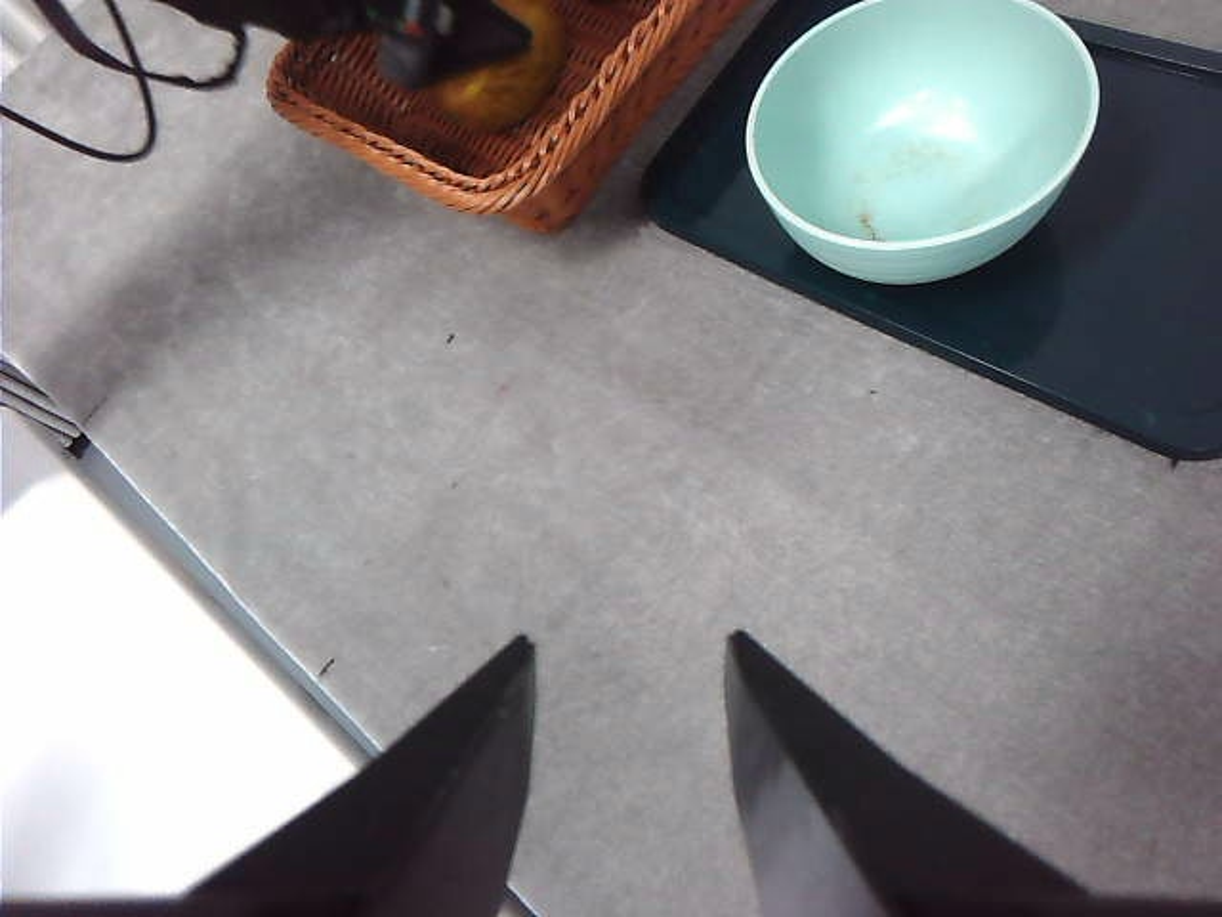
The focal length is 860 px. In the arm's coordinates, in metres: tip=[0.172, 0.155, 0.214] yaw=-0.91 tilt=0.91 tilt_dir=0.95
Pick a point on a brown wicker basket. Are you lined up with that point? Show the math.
Brown wicker basket: pixel (531, 172)
Going straight down, the gripper lands at: (824, 806)
Offset right in the image ≈ -0.084 m
Offset up in the image ≈ 0.235 m
Image right, in the arm's axes = (cos(yaw), sin(yaw)) = (cos(-0.91), sin(-0.91)) = (0.614, -0.790)
Image up, in the arm's axes = (-sin(yaw), cos(yaw)) = (0.790, 0.614)
Move = offset right * image right + offset up * image up = -0.084 * (0.614, -0.790) + 0.235 * (0.790, 0.614) = (0.134, 0.211) m
Goal = tip + move = (0.172, 0.155) + (0.134, 0.211) = (0.306, 0.366) m
Length of the move = sqrt(0.134^2 + 0.211^2) = 0.250 m
Lined up (within 0.02 m)? 0.250 >= 0.02, so no
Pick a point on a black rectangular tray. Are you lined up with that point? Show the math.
Black rectangular tray: pixel (1096, 316)
Going straight down, the gripper lands at: (824, 806)
Offset right in the image ≈ 0.115 m
Offset up in the image ≈ 0.165 m
Image right, in the arm's axes = (cos(yaw), sin(yaw)) = (cos(-0.91), sin(-0.91)) = (0.614, -0.790)
Image up, in the arm's axes = (-sin(yaw), cos(yaw)) = (0.790, 0.614)
Move = offset right * image right + offset up * image up = 0.115 * (0.614, -0.790) + 0.165 * (0.790, 0.614) = (0.201, 0.010) m
Goal = tip + move = (0.172, 0.155) + (0.201, 0.010) = (0.373, 0.165) m
Length of the move = sqrt(0.201^2 + 0.010^2) = 0.201 m
Lined up (within 0.02 m)? 0.201 >= 0.02, so no
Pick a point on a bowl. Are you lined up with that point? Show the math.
Bowl: pixel (919, 128)
Going straight down, the gripper lands at: (824, 806)
Offset right in the image ≈ 0.069 m
Offset up in the image ≈ 0.264 m
Image right, in the arm's axes = (cos(yaw), sin(yaw)) = (cos(-0.91), sin(-0.91)) = (0.614, -0.790)
Image up, in the arm's axes = (-sin(yaw), cos(yaw)) = (0.790, 0.614)
Move = offset right * image right + offset up * image up = 0.069 * (0.614, -0.790) + 0.264 * (0.790, 0.614) = (0.251, 0.108) m
Goal = tip + move = (0.172, 0.155) + (0.251, 0.108) = (0.423, 0.263) m
Length of the move = sqrt(0.251^2 + 0.108^2) = 0.273 m
Lined up (within 0.02 m)? 0.273 >= 0.02, so no
